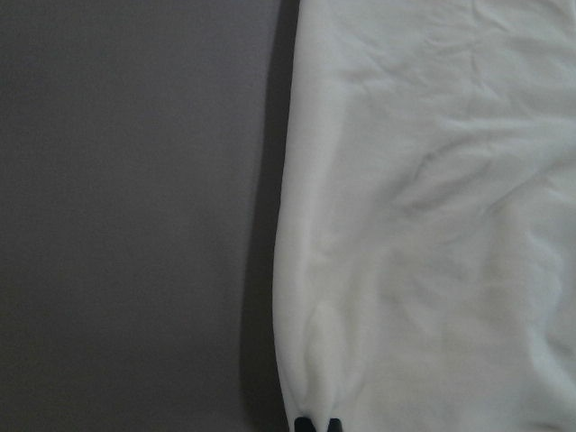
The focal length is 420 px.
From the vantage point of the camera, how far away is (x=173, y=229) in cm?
16.1

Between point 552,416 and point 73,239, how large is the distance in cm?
21.3

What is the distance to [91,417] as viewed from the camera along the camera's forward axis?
0.144 meters

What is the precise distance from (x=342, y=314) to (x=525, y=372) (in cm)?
8.8

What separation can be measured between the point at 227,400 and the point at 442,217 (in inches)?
4.64

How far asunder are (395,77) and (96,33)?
4.99 inches

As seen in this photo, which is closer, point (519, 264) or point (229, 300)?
point (229, 300)

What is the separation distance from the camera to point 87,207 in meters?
0.153

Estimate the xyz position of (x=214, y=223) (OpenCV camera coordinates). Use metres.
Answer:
(-0.029, 0.003, 0.166)

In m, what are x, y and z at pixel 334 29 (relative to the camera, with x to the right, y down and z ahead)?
(0.021, -0.083, 0.188)

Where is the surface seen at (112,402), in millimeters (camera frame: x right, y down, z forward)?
(-61, 65, 146)

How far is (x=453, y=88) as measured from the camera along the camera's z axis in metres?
0.197

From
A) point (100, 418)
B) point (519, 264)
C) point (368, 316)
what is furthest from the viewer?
point (519, 264)

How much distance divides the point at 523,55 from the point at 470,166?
70mm

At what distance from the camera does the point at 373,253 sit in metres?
0.176

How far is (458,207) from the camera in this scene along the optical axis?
0.188 metres

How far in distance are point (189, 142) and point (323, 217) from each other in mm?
61

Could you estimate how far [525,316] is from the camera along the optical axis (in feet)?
0.613

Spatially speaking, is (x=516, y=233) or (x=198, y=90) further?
(x=516, y=233)

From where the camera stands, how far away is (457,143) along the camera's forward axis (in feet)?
0.630

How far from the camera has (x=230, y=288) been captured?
164 millimetres

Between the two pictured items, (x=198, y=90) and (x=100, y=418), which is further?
(x=198, y=90)

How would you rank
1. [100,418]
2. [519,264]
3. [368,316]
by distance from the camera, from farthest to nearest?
[519,264] > [368,316] > [100,418]
